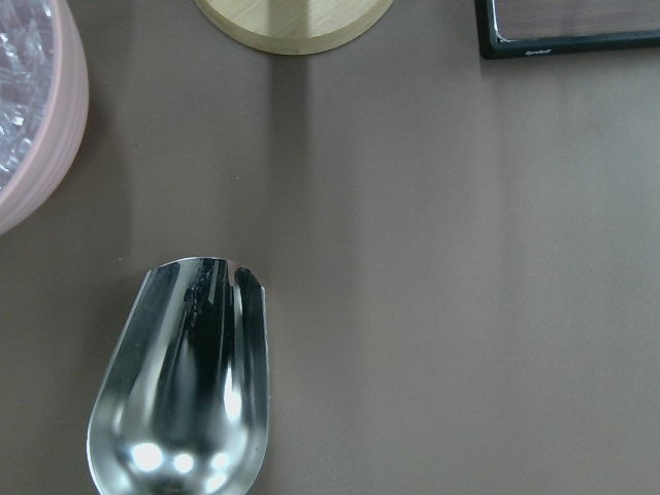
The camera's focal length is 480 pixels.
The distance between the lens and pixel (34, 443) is twenty-nine centimetres.
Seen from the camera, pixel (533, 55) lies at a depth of thirty centimetres.
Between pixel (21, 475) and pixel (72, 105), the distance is twenty-three centimetres.
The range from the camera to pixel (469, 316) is thirty centimetres.
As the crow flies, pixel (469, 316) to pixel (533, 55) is seventeen centimetres.
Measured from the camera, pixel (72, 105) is twenty-three centimetres away.
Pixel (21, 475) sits twenty-nine centimetres from the camera.
